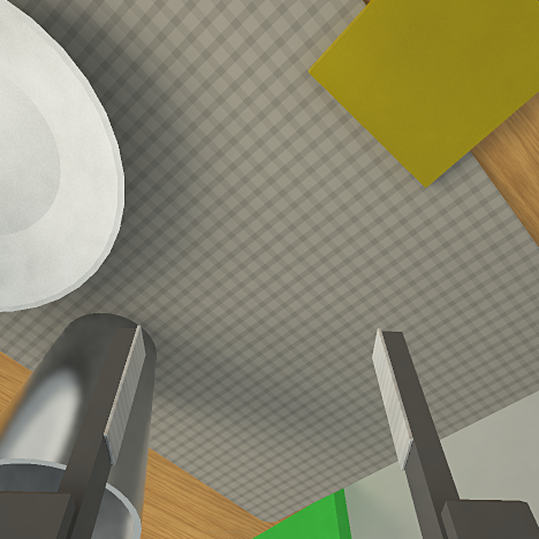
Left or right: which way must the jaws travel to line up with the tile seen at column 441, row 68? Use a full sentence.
The side of the gripper that the tile seen at column 441, row 68 is on is the right.

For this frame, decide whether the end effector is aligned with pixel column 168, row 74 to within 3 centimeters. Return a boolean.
False

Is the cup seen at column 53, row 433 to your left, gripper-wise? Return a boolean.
True

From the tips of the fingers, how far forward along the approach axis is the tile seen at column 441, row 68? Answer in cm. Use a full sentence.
The remaining forward travel before the fingers are even with the tile seen at column 441, row 68 is 10.5 centimeters.

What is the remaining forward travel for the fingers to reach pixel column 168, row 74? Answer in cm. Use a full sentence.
Ignoring sideways offset, pixel column 168, row 74 is ahead of the fingertips along the gripper's axis by 11.0 centimeters.

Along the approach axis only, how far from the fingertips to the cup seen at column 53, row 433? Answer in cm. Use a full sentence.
Along the tool axis, the cup seen at column 53, row 433 sits beyond the tool tip by 1.3 centimeters.

